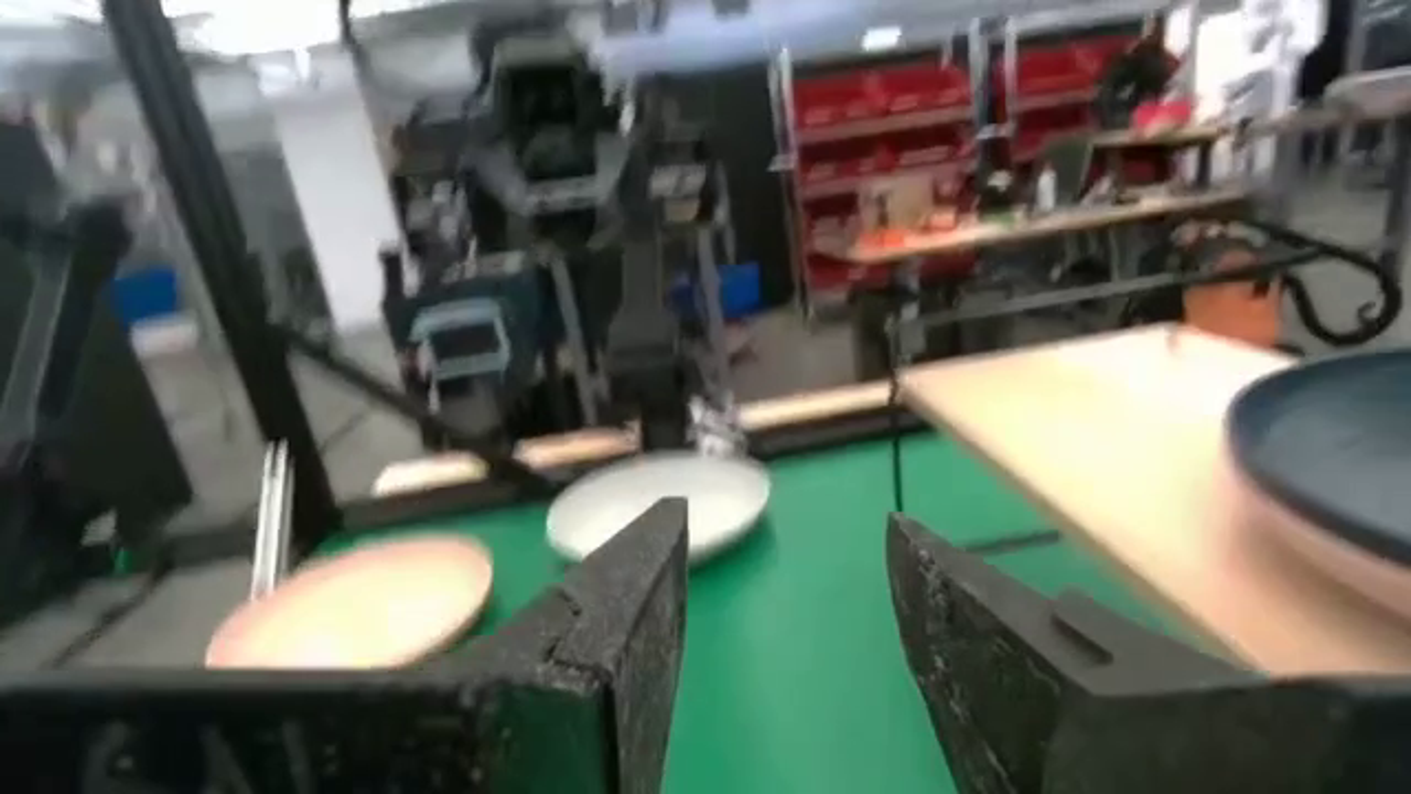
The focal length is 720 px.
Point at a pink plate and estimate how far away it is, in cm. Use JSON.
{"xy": [380, 605], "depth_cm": 54.4}
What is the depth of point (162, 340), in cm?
354.7
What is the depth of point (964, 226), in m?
2.941
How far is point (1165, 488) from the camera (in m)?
0.271
